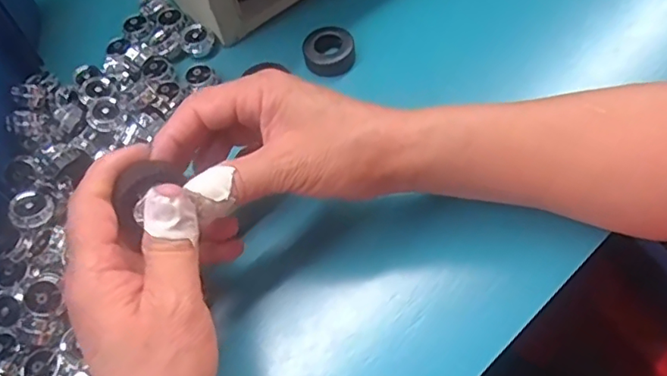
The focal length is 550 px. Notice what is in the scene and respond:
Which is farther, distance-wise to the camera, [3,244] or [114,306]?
[3,244]

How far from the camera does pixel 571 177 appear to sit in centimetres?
28.2

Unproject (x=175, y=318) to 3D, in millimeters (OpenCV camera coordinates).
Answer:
(-67, 55, 232)

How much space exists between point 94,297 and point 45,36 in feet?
1.113

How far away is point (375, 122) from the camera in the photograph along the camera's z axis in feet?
0.897

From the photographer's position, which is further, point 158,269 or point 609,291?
point 609,291

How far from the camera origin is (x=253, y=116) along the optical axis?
28.8 centimetres

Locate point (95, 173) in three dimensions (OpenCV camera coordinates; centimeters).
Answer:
(-11.2, -0.7, 26.0)

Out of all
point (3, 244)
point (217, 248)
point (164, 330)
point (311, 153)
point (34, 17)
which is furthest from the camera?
point (34, 17)

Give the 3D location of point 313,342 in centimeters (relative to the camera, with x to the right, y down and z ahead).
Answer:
(-1.1, 8.5, 30.5)

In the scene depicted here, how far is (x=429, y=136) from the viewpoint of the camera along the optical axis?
0.914ft

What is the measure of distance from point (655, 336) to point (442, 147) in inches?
16.20

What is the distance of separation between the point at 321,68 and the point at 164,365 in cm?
24.7

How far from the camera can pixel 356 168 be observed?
27.3cm

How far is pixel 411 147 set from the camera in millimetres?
276

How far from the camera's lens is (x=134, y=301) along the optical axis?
0.236 metres

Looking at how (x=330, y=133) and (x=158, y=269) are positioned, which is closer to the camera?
(x=158, y=269)

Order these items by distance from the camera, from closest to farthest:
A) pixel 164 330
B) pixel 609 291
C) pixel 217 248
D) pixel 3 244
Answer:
pixel 164 330
pixel 217 248
pixel 3 244
pixel 609 291

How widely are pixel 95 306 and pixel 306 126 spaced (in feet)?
0.409

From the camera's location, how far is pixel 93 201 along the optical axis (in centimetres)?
25.6

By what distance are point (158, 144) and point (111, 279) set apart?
7.5 cm

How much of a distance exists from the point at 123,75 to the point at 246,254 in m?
0.172

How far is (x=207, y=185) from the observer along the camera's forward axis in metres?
0.269
